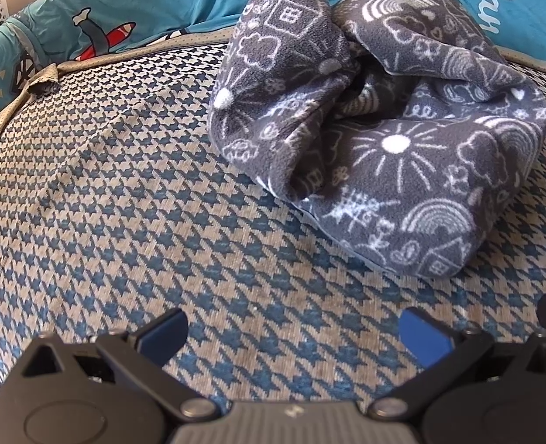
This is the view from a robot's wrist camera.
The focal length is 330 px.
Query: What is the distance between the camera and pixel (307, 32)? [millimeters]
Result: 197 millimeters
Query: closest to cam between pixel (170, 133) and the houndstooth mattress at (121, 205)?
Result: the houndstooth mattress at (121, 205)
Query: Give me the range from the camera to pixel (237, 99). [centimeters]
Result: 22 centimeters
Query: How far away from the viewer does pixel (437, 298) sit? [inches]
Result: 8 inches
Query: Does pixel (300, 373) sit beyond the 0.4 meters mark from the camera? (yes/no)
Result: no
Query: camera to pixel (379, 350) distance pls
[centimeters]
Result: 18 centimeters
